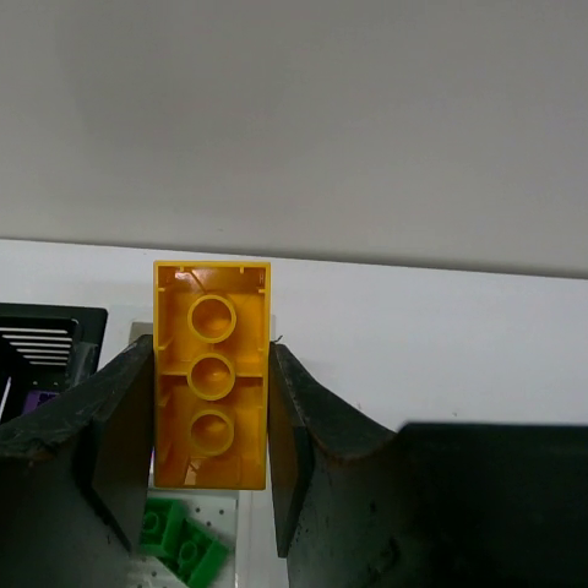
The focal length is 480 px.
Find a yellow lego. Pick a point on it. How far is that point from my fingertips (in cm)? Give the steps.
Where the fingertips would meet: at (211, 352), depth ≈ 14.9 cm
Yellow lego: at (210, 392), depth ≈ 13.2 cm
Ahead = object depth - fingertip depth = 13.2 - 14.9 = -1.7 cm
Right of the fingertips ≈ 0.0 cm
Down from the fingertips ≈ 0.9 cm
Straight-line distance = sqrt(ahead^2 + right^2 + down^2) = sqrt((-1.7)^2 + 0.0^2 + 0.9^2) = 1.9 cm
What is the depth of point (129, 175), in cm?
39.7
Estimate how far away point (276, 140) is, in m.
0.351
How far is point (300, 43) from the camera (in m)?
0.283
